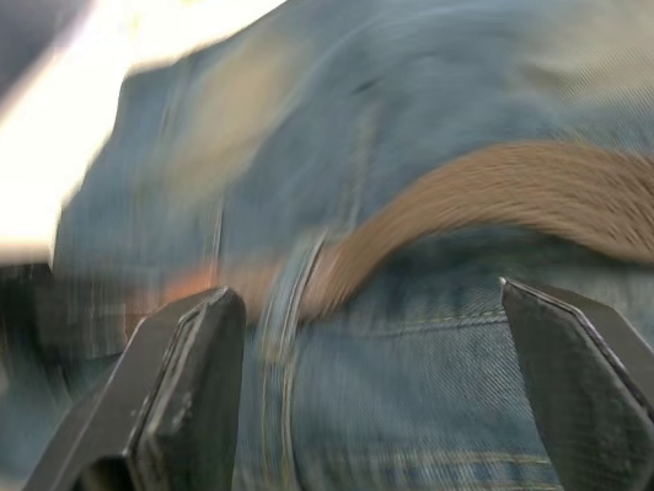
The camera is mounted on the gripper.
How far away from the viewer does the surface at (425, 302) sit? 13.9 centimetres
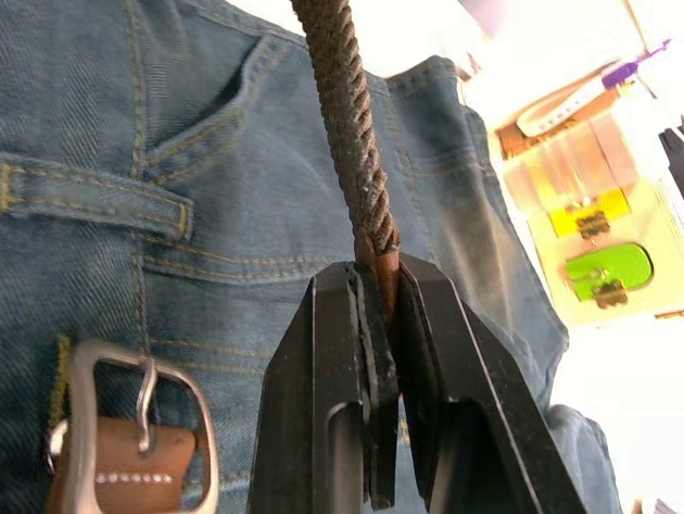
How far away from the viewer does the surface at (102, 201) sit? 12.0 centimetres
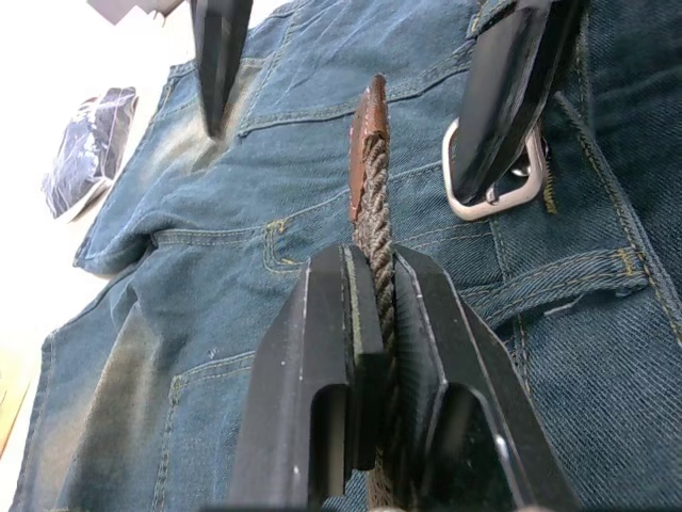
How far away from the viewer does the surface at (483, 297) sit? 14.4 centimetres
